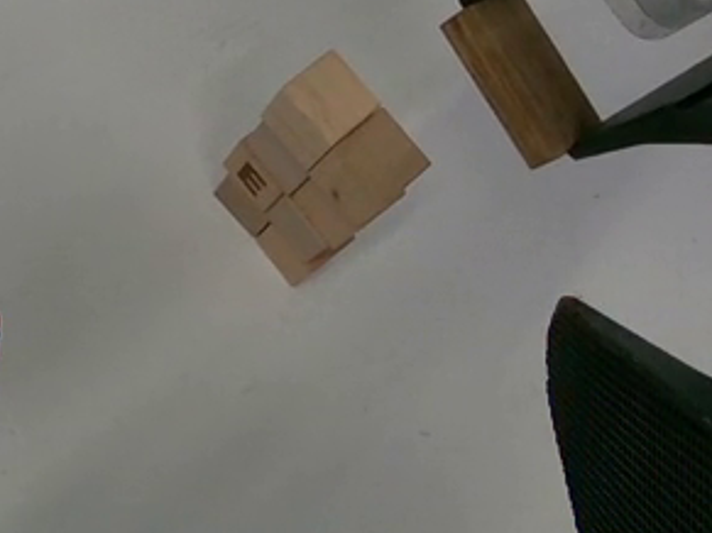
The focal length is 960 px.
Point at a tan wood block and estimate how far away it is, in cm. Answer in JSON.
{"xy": [510, 55], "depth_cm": 32.1}
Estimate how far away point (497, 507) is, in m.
0.467
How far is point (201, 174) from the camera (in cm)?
46.9
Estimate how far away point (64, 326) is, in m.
0.425
